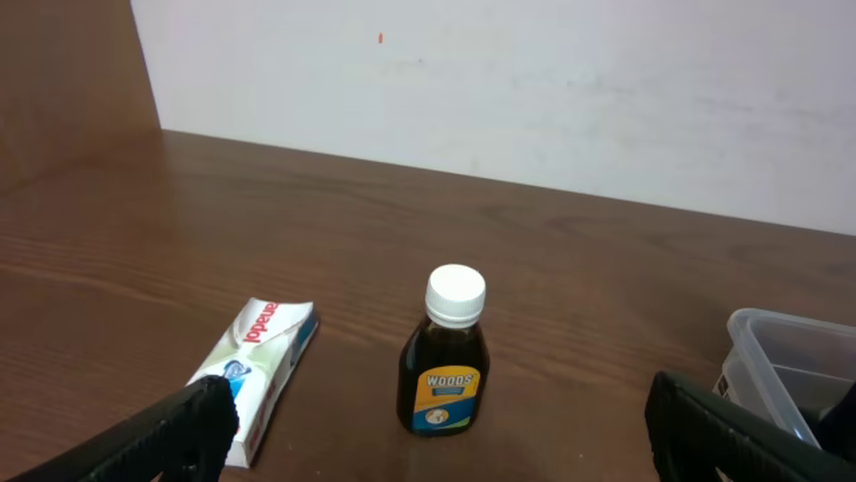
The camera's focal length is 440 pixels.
Prompt: Ignore everything else; how wide is the white cap?
Response: 30 millimetres or so.

Prompt: gripper aperture needed for the bottle?
Response: Best guess: 47 millimetres.

Prompt: How far is the container seen at column 789, row 367 away from the white cap seen at column 456, row 281?
Response: Estimated: 205 millimetres.

